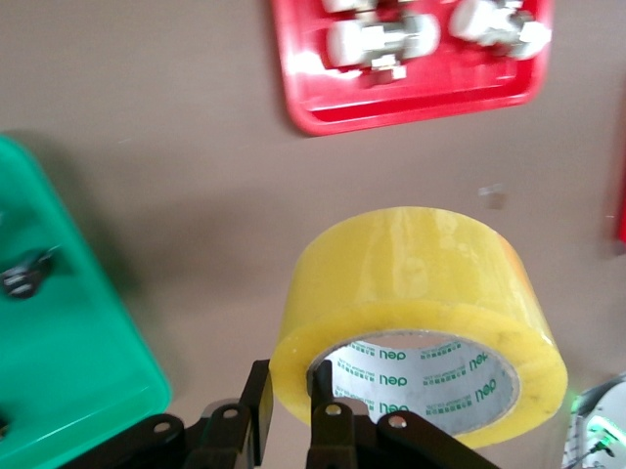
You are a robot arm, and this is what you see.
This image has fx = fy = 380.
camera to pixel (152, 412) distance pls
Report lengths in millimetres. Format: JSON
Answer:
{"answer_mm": 426}
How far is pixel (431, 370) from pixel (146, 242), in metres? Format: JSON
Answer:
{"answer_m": 0.312}
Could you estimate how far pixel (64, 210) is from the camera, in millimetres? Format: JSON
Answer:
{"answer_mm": 333}
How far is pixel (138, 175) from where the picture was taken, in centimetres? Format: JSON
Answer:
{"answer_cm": 36.5}
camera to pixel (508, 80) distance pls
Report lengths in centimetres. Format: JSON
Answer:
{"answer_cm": 47.9}
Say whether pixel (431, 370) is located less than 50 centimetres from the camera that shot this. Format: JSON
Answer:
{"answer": true}
